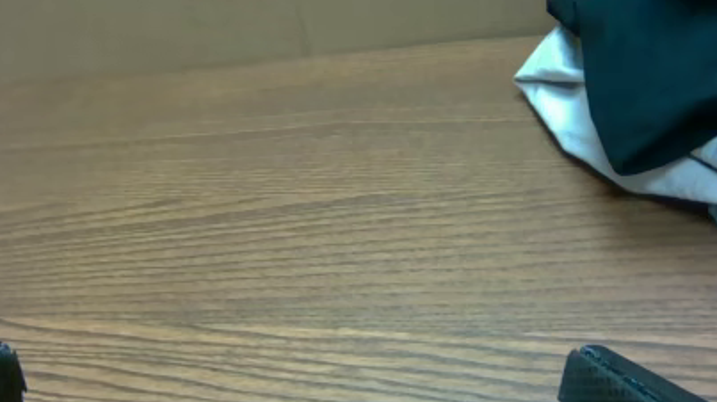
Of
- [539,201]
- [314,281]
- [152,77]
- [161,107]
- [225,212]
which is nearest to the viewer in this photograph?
[314,281]

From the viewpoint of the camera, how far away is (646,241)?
0.351 metres

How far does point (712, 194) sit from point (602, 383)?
0.278 meters

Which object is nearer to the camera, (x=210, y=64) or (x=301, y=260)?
(x=301, y=260)

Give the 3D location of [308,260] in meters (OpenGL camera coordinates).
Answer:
(-0.032, -0.037, -0.366)

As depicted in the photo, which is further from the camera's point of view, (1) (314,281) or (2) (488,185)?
(2) (488,185)

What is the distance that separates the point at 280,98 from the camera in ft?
1.810

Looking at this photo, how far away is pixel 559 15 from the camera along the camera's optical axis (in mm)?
440

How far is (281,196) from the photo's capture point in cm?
42.3

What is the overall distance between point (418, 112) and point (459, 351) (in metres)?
0.246

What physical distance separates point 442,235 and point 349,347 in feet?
0.329

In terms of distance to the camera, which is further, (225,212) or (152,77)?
(152,77)

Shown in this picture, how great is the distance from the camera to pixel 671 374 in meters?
0.284

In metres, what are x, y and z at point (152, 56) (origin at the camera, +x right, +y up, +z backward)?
(-0.239, 0.168, -0.636)

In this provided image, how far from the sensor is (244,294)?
34.9 centimetres

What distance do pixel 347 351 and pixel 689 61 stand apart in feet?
0.743

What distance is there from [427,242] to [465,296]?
48 mm

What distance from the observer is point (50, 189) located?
1.536 ft

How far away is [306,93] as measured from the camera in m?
0.551

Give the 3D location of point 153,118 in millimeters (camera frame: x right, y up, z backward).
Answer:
(-203, 82, -549)

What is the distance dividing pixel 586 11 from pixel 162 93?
0.418m

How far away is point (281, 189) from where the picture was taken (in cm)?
43.1

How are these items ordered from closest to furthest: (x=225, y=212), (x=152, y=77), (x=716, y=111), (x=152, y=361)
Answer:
(x=716, y=111) → (x=152, y=361) → (x=225, y=212) → (x=152, y=77)
